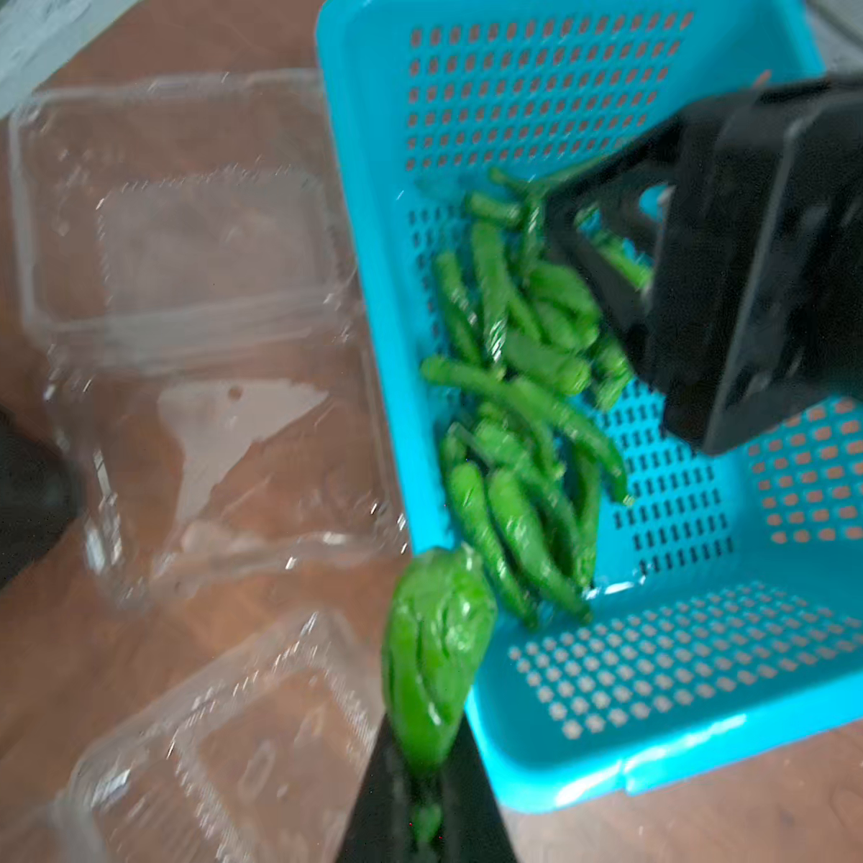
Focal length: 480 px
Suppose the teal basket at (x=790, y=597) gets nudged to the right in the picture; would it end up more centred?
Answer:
No.
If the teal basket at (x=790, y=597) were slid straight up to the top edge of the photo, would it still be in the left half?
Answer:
No.
